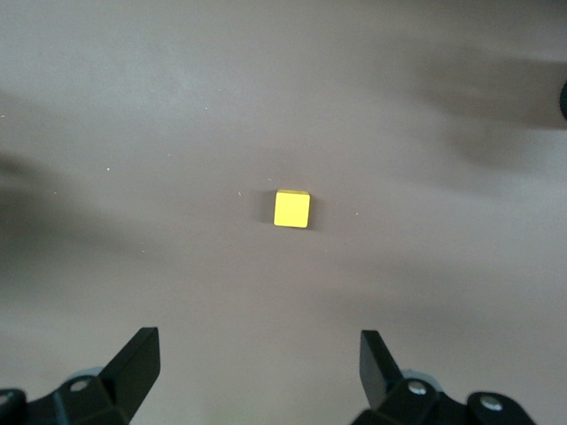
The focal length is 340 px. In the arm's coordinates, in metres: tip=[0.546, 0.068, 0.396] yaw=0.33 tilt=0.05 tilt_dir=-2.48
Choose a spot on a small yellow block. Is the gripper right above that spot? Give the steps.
Small yellow block: pixel (292, 203)
Going straight down, the gripper lands at: (288, 222)
Offset right in the image ≈ 0.008 m
Offset up in the image ≈ 0.028 m
Image right, in the arm's axes = (cos(yaw), sin(yaw)) = (cos(0.33), sin(0.33)) = (0.946, 0.324)
Image up, in the arm's axes = (-sin(yaw), cos(yaw)) = (-0.324, 0.946)
Move = offset right * image right + offset up * image up = 0.008 * (0.946, 0.324) + 0.028 * (-0.324, 0.946) = (-0.002, 0.029) m
Target = tip + move = (0.546, 0.068) + (-0.002, 0.029) = (0.544, 0.097) m
Distance to move = sqrt((-0.002)^2 + 0.029^2) = 0.029 m
Lined up (within 0.02 m)? 0.029 >= 0.02, so no
